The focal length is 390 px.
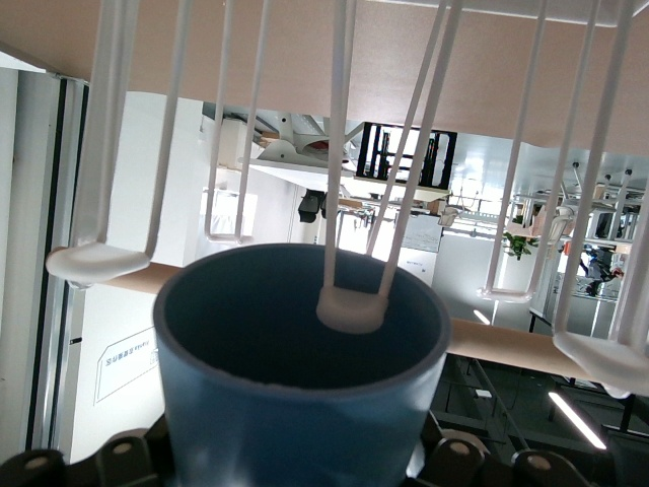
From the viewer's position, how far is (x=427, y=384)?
3.29 inches

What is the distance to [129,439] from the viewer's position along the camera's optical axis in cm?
11.0

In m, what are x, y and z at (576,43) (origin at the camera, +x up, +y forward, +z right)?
(0.127, 0.241, 0.154)

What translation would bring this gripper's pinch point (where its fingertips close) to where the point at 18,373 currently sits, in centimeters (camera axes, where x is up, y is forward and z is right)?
(-13.7, 45.2, -47.8)

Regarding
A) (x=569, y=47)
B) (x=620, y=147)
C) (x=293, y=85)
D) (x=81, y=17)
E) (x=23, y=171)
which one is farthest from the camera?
(x=23, y=171)

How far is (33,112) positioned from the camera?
1.857ft

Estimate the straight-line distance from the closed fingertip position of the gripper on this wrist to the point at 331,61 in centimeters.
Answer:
28.0

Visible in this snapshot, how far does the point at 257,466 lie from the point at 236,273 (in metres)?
0.06

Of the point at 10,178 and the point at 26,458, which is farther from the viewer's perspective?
the point at 10,178

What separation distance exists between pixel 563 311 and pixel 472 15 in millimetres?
197

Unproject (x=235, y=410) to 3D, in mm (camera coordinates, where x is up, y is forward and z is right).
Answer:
(-30, 73, -17)

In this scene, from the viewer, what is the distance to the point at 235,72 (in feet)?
1.31

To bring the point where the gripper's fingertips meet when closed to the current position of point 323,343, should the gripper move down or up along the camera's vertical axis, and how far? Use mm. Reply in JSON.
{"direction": "up", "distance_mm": 29}

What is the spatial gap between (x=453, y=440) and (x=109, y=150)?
0.14 meters

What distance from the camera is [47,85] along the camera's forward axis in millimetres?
554

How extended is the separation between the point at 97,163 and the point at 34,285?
593 millimetres

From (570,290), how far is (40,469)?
0.497 ft

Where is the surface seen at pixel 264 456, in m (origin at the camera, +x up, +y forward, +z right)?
(-0.040, 0.076, -0.012)

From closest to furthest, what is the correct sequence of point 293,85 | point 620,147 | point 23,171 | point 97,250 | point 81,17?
point 97,250
point 81,17
point 293,85
point 620,147
point 23,171

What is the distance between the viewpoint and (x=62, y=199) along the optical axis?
0.60 m

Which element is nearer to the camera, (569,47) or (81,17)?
(569,47)

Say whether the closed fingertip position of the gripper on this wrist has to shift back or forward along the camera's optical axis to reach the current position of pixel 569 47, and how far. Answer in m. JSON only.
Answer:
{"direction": "forward", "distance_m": 0.083}

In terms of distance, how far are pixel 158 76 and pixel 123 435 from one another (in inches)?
17.89

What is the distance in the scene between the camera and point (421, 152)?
0.12m

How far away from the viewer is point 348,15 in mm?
111

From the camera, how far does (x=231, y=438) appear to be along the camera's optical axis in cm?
7.6

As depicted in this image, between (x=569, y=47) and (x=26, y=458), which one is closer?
(x=26, y=458)
